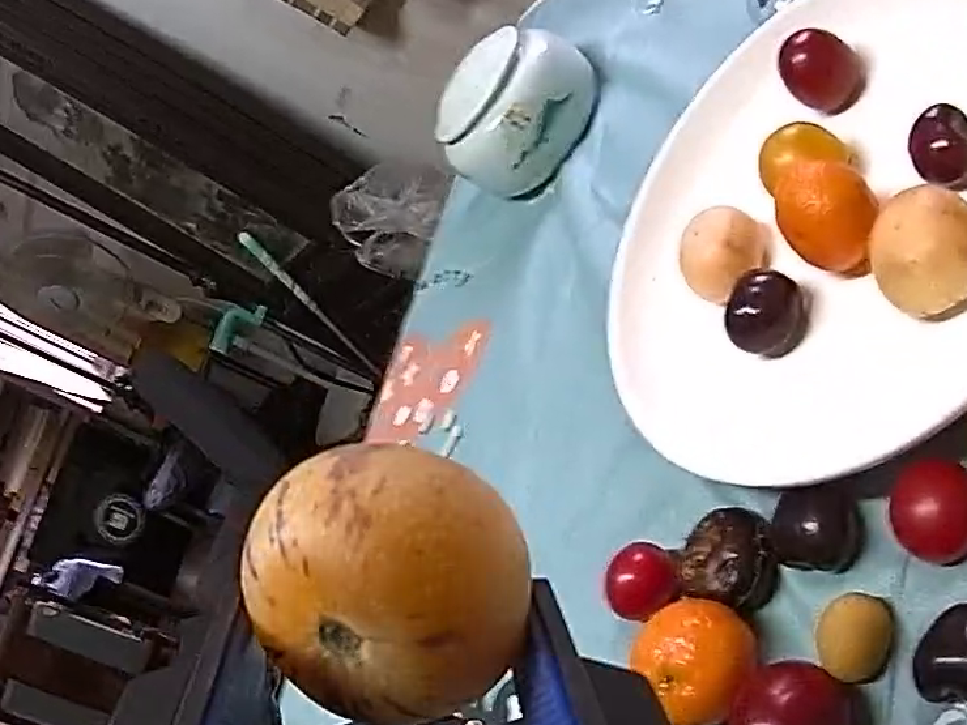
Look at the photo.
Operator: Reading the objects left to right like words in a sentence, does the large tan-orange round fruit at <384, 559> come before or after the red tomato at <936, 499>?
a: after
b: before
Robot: b
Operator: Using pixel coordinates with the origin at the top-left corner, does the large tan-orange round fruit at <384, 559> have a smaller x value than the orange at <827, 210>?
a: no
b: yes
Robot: b
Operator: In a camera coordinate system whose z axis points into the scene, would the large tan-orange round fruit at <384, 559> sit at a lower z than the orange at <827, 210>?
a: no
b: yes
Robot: b
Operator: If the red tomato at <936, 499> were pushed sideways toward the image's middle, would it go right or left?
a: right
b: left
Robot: b
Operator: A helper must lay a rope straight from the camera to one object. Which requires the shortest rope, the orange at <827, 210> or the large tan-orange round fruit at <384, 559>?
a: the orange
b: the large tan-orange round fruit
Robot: b
